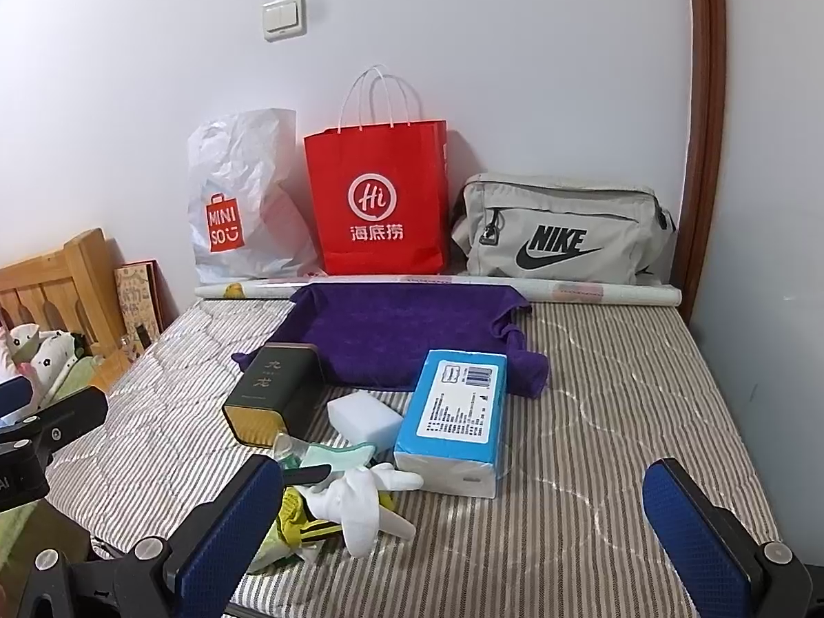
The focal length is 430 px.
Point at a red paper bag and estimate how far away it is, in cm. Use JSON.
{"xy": [376, 178], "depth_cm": 66.4}
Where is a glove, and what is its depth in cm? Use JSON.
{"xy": [349, 501], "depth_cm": 29.9}
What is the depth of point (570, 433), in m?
0.450
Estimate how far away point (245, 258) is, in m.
0.685
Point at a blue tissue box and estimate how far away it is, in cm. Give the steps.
Position in the image: (448, 439)
Edge pixels: (404, 417), (502, 427)
Size in the image = √((502 - 404)² + (427 - 417)²) = 99 px
Actual size ≈ 9.1 cm
Depth = focal length · actual size / size in the image = 430 · 9.1 / 99 = 39.5 cm
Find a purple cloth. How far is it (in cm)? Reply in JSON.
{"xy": [372, 333], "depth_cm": 61.3}
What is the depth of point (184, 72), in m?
0.638
